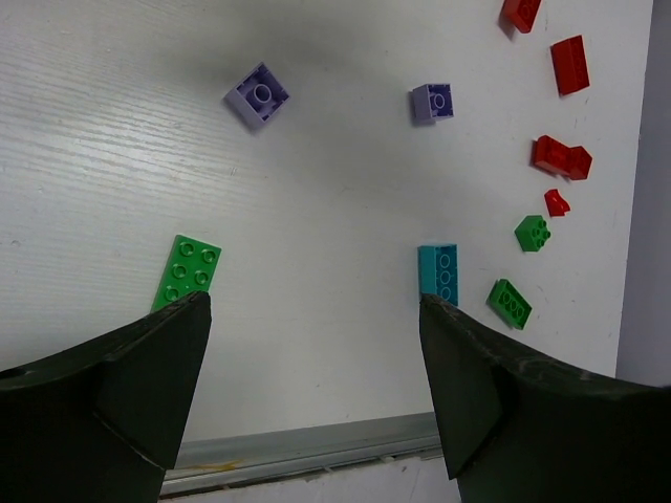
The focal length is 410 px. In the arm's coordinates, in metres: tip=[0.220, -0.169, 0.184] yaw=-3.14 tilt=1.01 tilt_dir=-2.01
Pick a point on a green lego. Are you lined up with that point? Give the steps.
Green lego: pixel (192, 262)
Where the gripper would land, going straight down: (187, 277)
Error right in the image ≈ 0.003 m
Error up in the image ≈ 0.011 m
Image right, in the arm's axes = (cos(yaw), sin(yaw)) = (cos(-3.14), sin(-3.14)) = (-1.000, -0.002)
Image up, in the arm's axes = (-sin(yaw), cos(yaw)) = (0.002, -1.000)
Move = error right × image right + error up × image up = 0.003 × (-1.000, -0.002) + 0.011 × (0.002, -1.000) = (-0.003, -0.011) m
New position = tip + move = (0.220, -0.169) + (-0.003, -0.011) = (0.217, -0.180) m
Length of the move = √((-0.003)² + (-0.011)²) = 0.011 m
Lined up (within 0.02 m)? 0.011 < 0.02, so yes
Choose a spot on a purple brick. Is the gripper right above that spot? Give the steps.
Purple brick: pixel (432, 99)
Where the gripper would land, going straight down: (187, 277)
Error right in the image ≈ 0.216 m
Error up in the image ≈ 0.162 m
Image right, in the arm's axes = (cos(yaw), sin(yaw)) = (cos(-3.14), sin(-3.14)) = (-1.000, -0.002)
Image up, in the arm's axes = (-sin(yaw), cos(yaw)) = (0.002, -1.000)
Move = error right × image right + error up × image up = 0.216 × (-1.000, -0.002) + 0.162 × (0.002, -1.000) = (-0.216, -0.162) m
New position = tip + move = (0.220, -0.169) + (-0.216, -0.162) = (0.004, -0.331) m
Length of the move = √((-0.216)² + (-0.162)²) = 0.270 m
Lined up (within 0.02 m)? 0.270 ≥ 0.02, so no
